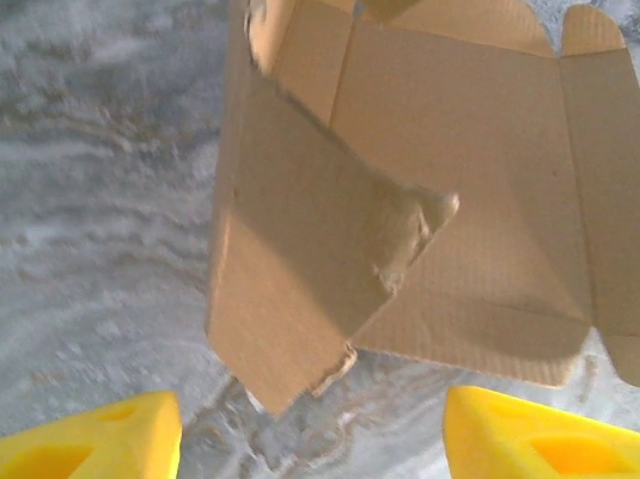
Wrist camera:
How far is point column 73, row 399 to point column 339, row 102?
A: 338 mm
B: 201 mm
-> B: 201 mm
Depth to point column 524, row 25, please.
A: 318 mm
B: 1070 mm
C: 173 mm
D: 583 mm
-> A: 318 mm
distance from camera to point column 73, row 399?
A: 193 mm
B: 111 mm
-> A: 193 mm
Who is nearer to the camera, point column 214, row 401 or point column 339, row 102?
A: point column 214, row 401
B: point column 339, row 102
-> A: point column 214, row 401
what's the real distance point column 524, row 25 to point column 214, row 401
A: 305 mm
B: 146 mm
-> A: 305 mm
